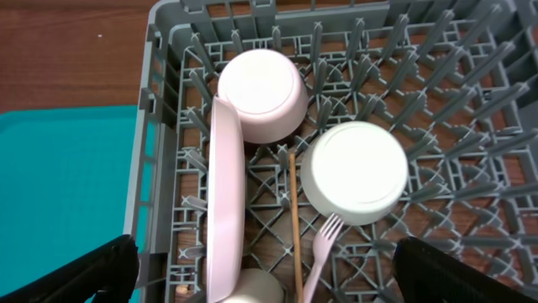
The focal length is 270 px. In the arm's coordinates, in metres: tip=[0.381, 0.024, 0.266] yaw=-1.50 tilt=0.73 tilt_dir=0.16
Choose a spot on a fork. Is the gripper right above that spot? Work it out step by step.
Fork: at (319, 252)
Spot straight below the gripper: (283, 239)
Error right in the picture ~ 0.038 m
Error up in the picture ~ -0.011 m
Picture right, in the arm's axes = (cos(yaw), sin(yaw)) = (cos(-1.50), sin(-1.50)) = (0.071, -0.997)
Picture up, in the arm's axes = (-sin(yaw), cos(yaw)) = (0.997, 0.071)
Move = error right * picture right + error up * picture up = 0.038 * (0.071, -0.997) + (-0.011) * (0.997, 0.071) = (-0.008, -0.039) m
Goal = tip + move = (0.381, 0.024) + (-0.008, -0.039) = (0.373, -0.015) m
Distance to move = sqrt((-0.008)**2 + (-0.039)**2) = 0.040 m
Lined up (within 0.02 m)? 0.040 >= 0.02, so no
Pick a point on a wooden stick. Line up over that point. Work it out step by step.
Wooden stick: at (296, 227)
Spot straight below the gripper: (283, 239)
Error right in the picture ~ 0.016 m
Error up in the picture ~ 0.014 m
Picture right, in the arm's axes = (cos(yaw), sin(yaw)) = (cos(-1.50), sin(-1.50)) = (0.071, -0.997)
Picture up, in the arm's axes = (-sin(yaw), cos(yaw)) = (0.997, 0.071)
Move = error right * picture right + error up * picture up = 0.016 * (0.071, -0.997) + 0.014 * (0.997, 0.071) = (0.015, -0.015) m
Goal = tip + move = (0.381, 0.024) + (0.015, -0.015) = (0.396, 0.009) m
Distance to move = sqrt(0.015**2 + (-0.015)**2) = 0.021 m
Lined up already (within 0.02 m)? 0.021 >= 0.02, so no
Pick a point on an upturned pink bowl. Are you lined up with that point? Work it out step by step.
Upturned pink bowl: at (261, 93)
Spot straight below the gripper: (283, 239)
Error right in the picture ~ -0.022 m
Error up in the picture ~ 0.159 m
Picture right, in the arm's axes = (cos(yaw), sin(yaw)) = (cos(-1.50), sin(-1.50)) = (0.071, -0.997)
Picture up, in the arm's axes = (-sin(yaw), cos(yaw)) = (0.997, 0.071)
Move = error right * picture right + error up * picture up = -0.022 * (0.071, -0.997) + 0.159 * (0.997, 0.071) = (0.157, 0.033) m
Goal = tip + move = (0.381, 0.024) + (0.157, 0.033) = (0.538, 0.057) m
Distance to move = sqrt(0.157**2 + 0.033**2) = 0.160 m
Lined up (within 0.02 m)? 0.160 >= 0.02, so no
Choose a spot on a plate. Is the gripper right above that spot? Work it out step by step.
Plate: at (224, 202)
Spot straight below the gripper: (283, 239)
Error right in the picture ~ -0.033 m
Error up in the picture ~ 0.024 m
Picture right, in the arm's axes = (cos(yaw), sin(yaw)) = (cos(-1.50), sin(-1.50)) = (0.071, -0.997)
Picture up, in the arm's axes = (-sin(yaw), cos(yaw)) = (0.997, 0.071)
Move = error right * picture right + error up * picture up = -0.033 * (0.071, -0.997) + 0.024 * (0.997, 0.071) = (0.022, 0.035) m
Goal = tip + move = (0.381, 0.024) + (0.022, 0.035) = (0.403, 0.059) m
Distance to move = sqrt(0.022**2 + 0.035**2) = 0.041 m
Lined up (within 0.02 m)? 0.041 >= 0.02, so no
